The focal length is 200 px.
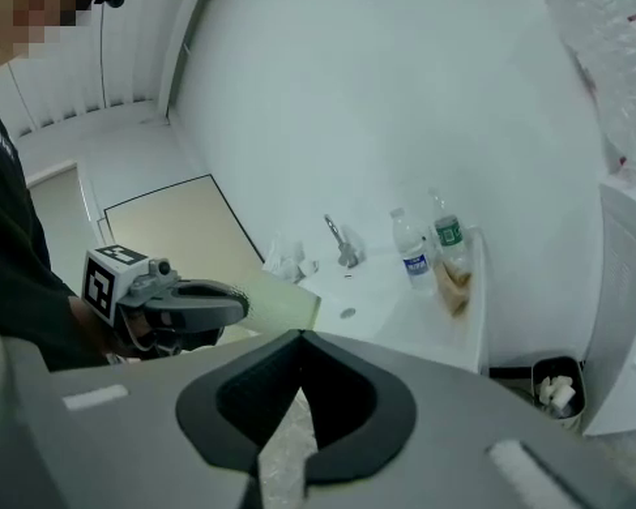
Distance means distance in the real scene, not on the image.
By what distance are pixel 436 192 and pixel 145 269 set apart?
63.7 centimetres

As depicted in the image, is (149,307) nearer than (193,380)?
No

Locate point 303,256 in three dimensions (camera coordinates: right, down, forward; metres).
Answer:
(-0.086, 0.012, 1.172)

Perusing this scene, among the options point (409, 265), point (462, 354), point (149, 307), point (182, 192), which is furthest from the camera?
point (182, 192)

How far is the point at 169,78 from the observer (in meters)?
1.12

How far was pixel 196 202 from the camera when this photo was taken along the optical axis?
140.0 cm

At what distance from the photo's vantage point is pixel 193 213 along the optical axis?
1.37m

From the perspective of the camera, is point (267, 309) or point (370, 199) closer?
point (267, 309)

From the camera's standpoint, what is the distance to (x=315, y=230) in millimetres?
1029

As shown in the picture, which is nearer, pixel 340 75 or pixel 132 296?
pixel 132 296

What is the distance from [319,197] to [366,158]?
1.001ft

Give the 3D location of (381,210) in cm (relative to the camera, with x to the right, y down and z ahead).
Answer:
(25.2, -16.8, 74.0)

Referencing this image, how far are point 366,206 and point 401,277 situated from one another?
30.9 cm

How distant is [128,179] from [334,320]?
2.11m

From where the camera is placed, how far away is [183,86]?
4.031ft

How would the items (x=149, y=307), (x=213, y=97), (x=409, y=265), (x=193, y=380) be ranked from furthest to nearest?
(x=213, y=97)
(x=409, y=265)
(x=149, y=307)
(x=193, y=380)

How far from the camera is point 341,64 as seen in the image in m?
0.53

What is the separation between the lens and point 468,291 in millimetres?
370

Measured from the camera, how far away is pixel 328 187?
84.7 cm

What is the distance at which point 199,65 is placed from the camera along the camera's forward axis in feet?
3.21

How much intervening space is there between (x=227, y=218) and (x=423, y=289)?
1516 millimetres

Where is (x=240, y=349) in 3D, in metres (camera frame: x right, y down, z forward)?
(-0.035, 0.045, 0.085)

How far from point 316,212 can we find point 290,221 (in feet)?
0.74
